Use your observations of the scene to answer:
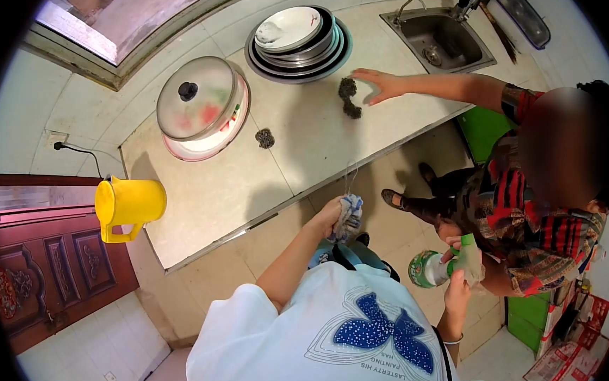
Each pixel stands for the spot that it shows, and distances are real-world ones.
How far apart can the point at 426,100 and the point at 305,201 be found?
0.982m

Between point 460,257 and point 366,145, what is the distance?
0.457 meters

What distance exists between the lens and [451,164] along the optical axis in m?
1.250

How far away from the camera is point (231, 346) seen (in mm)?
188

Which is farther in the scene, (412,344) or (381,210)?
(381,210)

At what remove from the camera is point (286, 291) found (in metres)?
0.387

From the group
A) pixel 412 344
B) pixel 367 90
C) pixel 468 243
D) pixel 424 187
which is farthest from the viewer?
pixel 424 187

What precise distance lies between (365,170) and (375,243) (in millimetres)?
491

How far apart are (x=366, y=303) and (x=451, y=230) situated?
50.2 centimetres

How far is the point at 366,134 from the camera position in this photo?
63.2 cm

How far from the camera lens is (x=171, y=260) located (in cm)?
67.1

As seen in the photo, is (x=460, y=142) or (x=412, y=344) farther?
(x=460, y=142)

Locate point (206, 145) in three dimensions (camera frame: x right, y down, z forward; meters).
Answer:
(-0.334, -0.155, 0.676)

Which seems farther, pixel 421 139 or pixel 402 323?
pixel 421 139

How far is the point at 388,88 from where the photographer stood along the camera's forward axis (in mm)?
504

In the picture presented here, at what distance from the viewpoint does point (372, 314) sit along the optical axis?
25.5 centimetres

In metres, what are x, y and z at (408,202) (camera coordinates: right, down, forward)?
(0.639, 0.066, 1.233)

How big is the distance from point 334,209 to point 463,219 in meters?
0.523

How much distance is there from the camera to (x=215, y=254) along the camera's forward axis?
1.462 m

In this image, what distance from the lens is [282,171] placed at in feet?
2.131

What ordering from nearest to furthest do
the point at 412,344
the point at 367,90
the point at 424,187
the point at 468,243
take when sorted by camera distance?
the point at 412,344 → the point at 468,243 → the point at 367,90 → the point at 424,187

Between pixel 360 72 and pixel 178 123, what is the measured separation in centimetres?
63.8

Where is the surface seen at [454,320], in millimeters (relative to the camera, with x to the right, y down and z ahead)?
(255, 217, 254)
